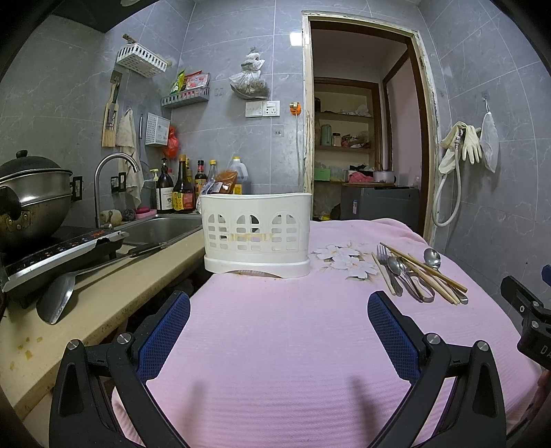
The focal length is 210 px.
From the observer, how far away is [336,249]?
1.496ft

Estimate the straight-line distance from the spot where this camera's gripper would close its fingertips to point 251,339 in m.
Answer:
0.10

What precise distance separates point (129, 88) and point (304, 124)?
86.7 cm

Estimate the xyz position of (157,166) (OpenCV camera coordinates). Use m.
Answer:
(-0.615, -0.339, 0.927)

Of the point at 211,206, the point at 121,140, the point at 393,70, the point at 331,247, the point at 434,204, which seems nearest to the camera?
the point at 211,206

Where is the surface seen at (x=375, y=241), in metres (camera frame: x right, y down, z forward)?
(0.263, 0.023, 0.519)

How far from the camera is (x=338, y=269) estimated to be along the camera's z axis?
1.160ft

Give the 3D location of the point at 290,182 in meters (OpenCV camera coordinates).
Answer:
(0.065, -0.243, 1.001)

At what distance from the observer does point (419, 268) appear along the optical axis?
0.32 metres

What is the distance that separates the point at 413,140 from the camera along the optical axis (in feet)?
4.33

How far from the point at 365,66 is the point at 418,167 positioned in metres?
1.43

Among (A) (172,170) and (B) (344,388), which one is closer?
(B) (344,388)

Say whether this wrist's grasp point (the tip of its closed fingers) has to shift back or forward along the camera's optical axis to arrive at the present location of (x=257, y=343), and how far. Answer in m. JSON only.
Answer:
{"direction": "forward", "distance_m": 0.054}

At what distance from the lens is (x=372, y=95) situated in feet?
5.98

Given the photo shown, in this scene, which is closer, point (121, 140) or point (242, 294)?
point (242, 294)

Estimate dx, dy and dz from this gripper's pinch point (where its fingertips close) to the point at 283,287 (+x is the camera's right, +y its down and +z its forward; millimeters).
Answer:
(10, 44, 168)

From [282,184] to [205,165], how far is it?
419 millimetres

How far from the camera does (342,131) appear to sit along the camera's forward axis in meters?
2.11

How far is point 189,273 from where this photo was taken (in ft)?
1.26

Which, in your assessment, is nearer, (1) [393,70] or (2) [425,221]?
(2) [425,221]

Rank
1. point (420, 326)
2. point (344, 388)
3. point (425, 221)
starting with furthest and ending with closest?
point (425, 221), point (420, 326), point (344, 388)

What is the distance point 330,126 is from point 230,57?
59.23 inches

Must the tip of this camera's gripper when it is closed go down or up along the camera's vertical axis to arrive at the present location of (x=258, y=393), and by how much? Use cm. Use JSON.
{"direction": "down", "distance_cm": 8.7}

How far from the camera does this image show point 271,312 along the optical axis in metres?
0.24

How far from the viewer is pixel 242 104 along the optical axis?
924 mm

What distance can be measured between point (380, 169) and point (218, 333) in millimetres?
2276

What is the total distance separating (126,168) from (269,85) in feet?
2.57
